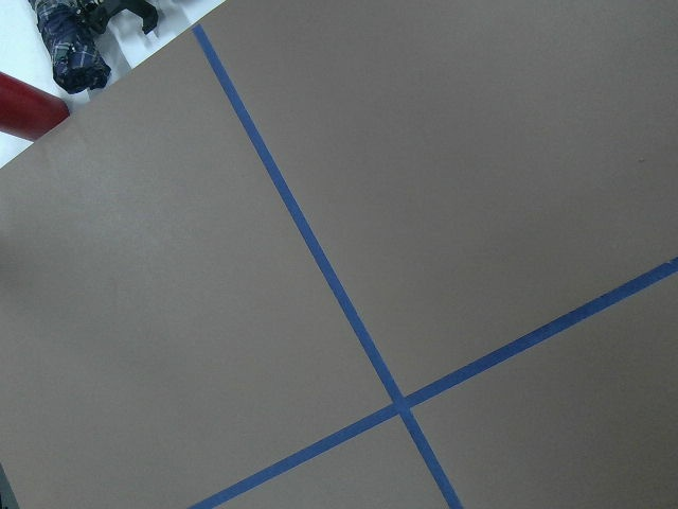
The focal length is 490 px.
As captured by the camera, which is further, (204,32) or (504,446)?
(204,32)

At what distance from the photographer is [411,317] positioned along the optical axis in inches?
16.36

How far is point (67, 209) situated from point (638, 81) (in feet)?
1.736

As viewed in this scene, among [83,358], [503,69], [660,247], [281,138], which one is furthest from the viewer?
[83,358]

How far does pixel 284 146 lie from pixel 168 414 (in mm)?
272

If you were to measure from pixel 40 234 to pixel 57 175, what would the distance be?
6.4cm

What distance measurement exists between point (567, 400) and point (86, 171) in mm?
489

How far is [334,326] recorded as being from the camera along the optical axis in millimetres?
431

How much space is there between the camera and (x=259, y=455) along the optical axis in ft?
1.453

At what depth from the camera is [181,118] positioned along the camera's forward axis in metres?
0.472

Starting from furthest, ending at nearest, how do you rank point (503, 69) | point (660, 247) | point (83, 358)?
point (83, 358), point (503, 69), point (660, 247)

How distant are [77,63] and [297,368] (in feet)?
1.428

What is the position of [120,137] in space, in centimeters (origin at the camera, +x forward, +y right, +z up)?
(48.8, -21.7, 11.9)

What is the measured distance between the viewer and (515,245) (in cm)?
39.8

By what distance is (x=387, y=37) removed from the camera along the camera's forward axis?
42.8cm

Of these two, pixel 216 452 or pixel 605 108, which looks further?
pixel 216 452

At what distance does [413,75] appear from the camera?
42.2 cm

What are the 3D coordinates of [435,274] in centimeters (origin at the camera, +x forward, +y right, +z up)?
(41.2, 8.1, -1.4)

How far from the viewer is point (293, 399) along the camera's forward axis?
437 mm

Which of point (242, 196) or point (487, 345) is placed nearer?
point (487, 345)

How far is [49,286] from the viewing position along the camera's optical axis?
0.501 m

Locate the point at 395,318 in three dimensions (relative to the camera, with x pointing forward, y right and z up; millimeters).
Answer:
(419, 48, -52)

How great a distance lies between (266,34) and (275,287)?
234mm
